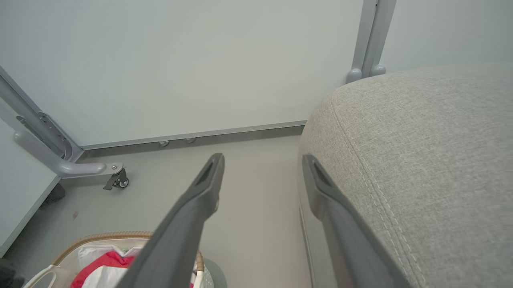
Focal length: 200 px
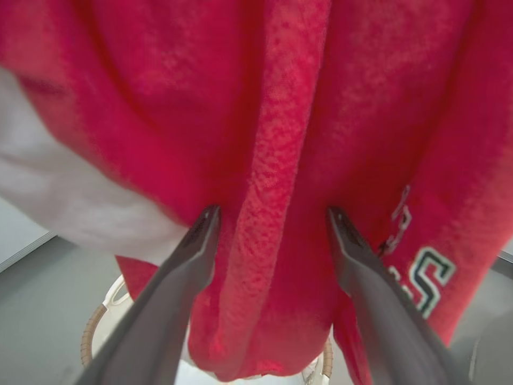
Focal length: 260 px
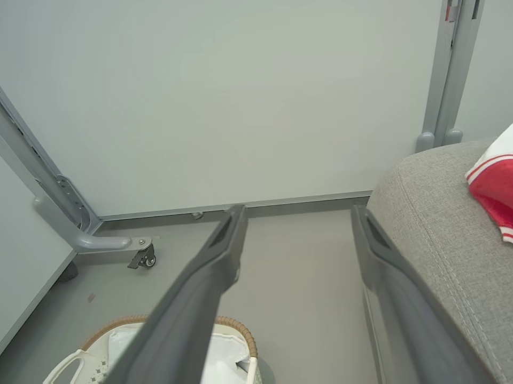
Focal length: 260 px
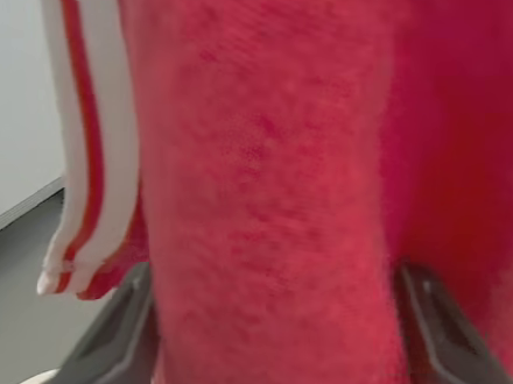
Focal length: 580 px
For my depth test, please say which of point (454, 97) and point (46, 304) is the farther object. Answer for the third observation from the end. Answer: point (46, 304)
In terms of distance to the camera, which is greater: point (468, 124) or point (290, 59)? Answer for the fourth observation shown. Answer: point (468, 124)
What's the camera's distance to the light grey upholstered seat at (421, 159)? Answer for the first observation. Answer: ~0.16m
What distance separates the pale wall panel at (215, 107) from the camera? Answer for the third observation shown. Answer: ~0.60m
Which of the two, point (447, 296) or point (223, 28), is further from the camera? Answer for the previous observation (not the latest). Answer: point (223, 28)
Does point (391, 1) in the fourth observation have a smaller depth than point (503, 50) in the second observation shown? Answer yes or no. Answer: no
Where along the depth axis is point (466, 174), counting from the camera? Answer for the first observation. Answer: ~0.14m
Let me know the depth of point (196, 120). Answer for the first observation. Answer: ~0.63m
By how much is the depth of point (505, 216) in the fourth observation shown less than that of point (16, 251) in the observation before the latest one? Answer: 0.50m
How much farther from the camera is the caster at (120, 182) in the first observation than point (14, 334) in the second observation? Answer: 0.15m
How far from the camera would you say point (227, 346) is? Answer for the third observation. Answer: ~0.42m
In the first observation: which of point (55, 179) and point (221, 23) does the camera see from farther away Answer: point (55, 179)
